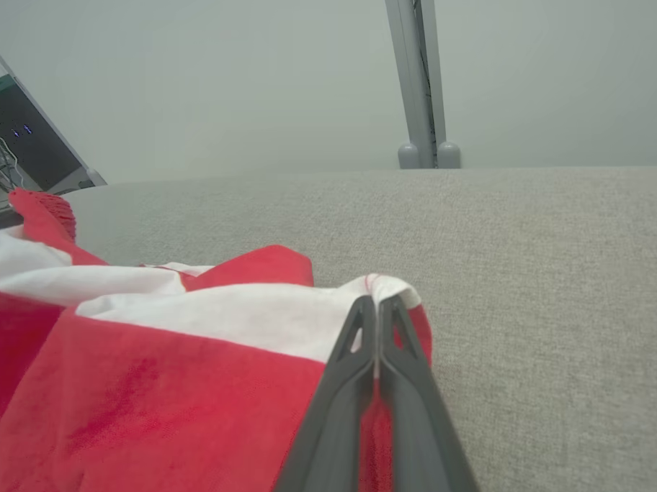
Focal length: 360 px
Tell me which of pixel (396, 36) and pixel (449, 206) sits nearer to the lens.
Pixel (449, 206)
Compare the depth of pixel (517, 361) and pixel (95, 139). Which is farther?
Pixel (95, 139)
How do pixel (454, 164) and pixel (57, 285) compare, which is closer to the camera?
Pixel (57, 285)
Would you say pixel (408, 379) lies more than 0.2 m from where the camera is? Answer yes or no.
No
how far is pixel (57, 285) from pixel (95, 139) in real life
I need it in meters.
1.051 m
